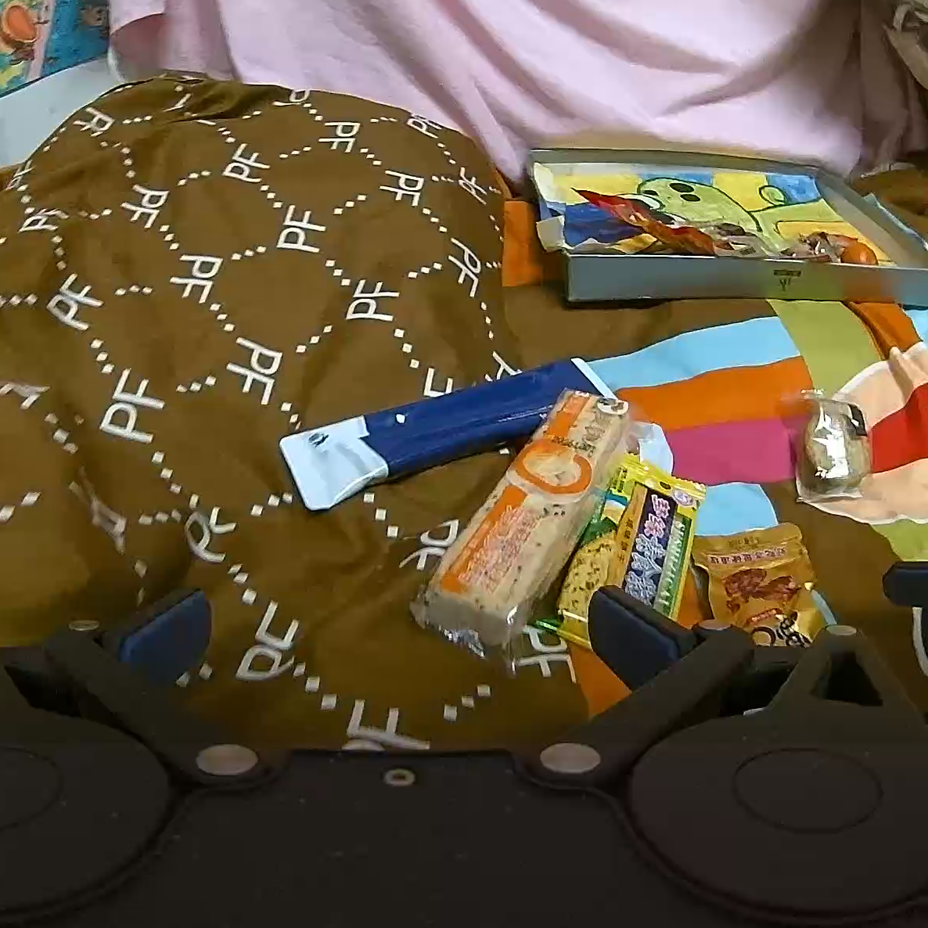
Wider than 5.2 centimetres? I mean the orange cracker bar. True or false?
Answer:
false
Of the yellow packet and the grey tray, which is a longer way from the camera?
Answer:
the grey tray
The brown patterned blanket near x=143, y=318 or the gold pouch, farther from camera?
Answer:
the brown patterned blanket
